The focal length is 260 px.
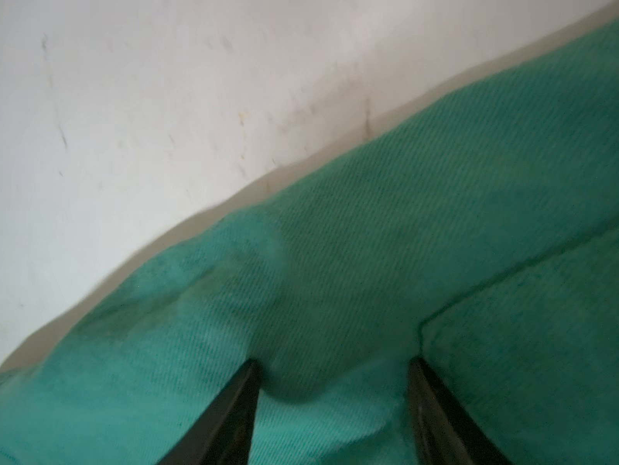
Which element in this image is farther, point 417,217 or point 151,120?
point 151,120

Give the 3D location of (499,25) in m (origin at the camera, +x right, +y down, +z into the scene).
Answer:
(0.060, -0.061, 0.075)

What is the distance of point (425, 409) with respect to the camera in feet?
0.246

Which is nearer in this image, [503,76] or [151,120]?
[503,76]

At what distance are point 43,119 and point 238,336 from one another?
17.1cm

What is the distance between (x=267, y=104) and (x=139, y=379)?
119 mm

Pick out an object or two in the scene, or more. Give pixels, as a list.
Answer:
- cloth (476, 202)

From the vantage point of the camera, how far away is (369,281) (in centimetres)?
8.6

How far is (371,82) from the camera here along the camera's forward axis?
91 millimetres

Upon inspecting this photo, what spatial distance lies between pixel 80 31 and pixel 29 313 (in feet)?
0.536

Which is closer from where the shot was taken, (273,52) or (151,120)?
(273,52)

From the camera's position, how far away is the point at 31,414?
15.0 centimetres

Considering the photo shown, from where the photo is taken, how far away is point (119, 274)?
0.494ft

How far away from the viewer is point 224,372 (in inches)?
3.98

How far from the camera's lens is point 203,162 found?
0.403 feet

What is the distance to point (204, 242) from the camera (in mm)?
113

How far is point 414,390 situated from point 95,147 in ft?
0.609

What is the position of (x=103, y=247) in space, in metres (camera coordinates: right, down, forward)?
(-0.112, 0.007, 0.154)
